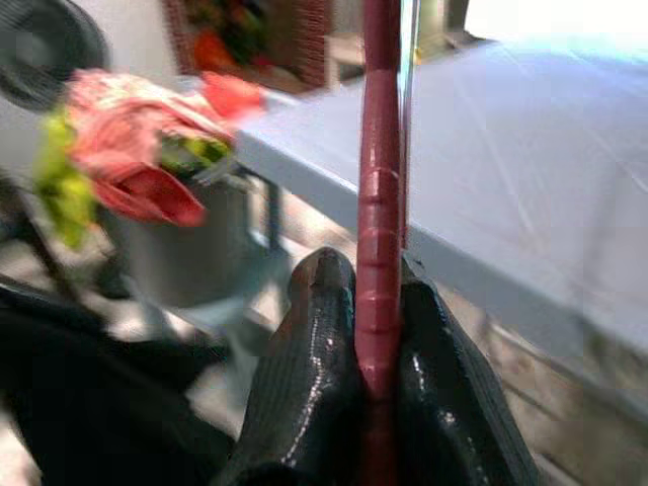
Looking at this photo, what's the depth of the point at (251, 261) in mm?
~915mm
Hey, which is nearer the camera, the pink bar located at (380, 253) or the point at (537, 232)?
the pink bar located at (380, 253)
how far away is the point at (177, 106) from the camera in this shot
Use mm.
~728mm
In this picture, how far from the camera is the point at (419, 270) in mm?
~85mm
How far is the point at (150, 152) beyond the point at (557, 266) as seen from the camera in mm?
~345mm
